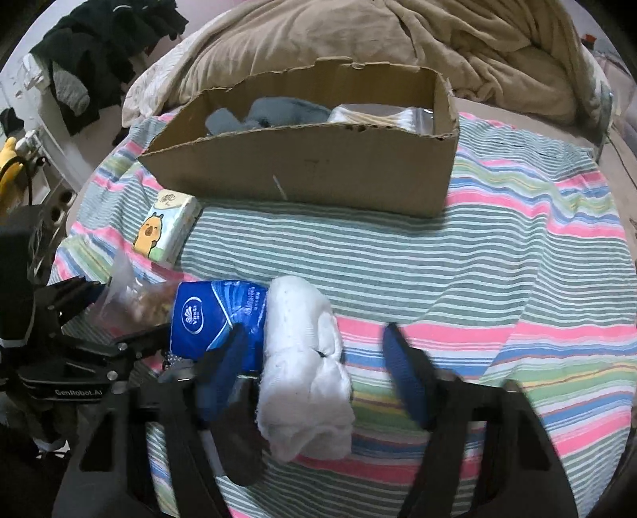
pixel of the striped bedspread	(497, 255)
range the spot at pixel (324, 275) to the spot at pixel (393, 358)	7 centimeters
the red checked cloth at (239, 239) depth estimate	red checked cloth not visible
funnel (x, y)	not in this picture
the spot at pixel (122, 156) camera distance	31 centimeters
